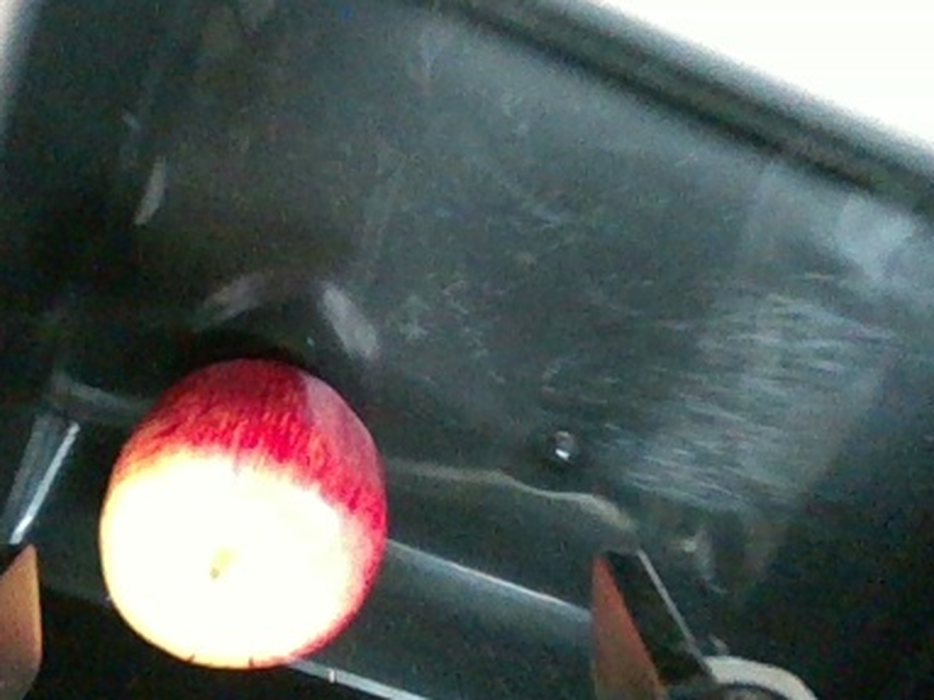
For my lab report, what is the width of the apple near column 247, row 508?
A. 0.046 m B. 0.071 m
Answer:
B
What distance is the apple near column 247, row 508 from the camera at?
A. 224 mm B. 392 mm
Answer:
A
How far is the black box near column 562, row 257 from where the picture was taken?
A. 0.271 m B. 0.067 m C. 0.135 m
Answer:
A
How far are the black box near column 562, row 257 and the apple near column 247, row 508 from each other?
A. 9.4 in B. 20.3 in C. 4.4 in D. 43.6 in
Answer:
C
